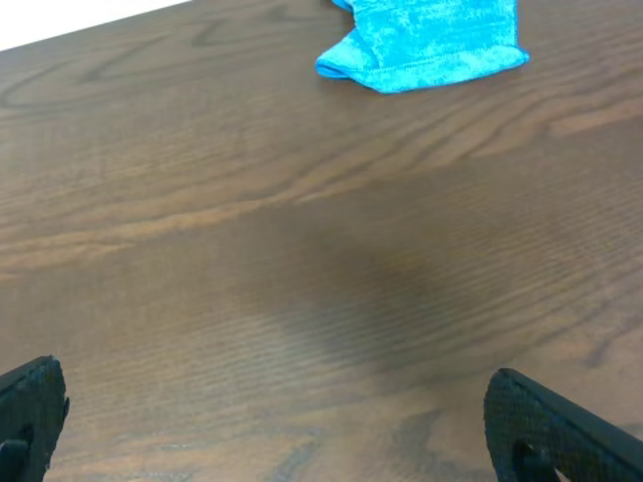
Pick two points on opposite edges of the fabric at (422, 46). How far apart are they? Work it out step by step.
Actual size: about 17.0 cm
Endpoints: (335, 46), (517, 46)
Size in pixels = 517 - 335 = 182 px
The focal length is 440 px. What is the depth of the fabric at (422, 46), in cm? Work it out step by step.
Distance from the camera = focal length * actual size / size in pixels = 440 * 17.0 / 182 = 41.1 cm
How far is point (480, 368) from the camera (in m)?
0.280
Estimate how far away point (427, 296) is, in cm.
30.9
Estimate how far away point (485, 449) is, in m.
0.257
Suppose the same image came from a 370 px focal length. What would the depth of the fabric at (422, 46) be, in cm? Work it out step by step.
Distance from the camera = focal length * actual size / size in pixels = 370 * 17.0 / 182 = 34.6 cm
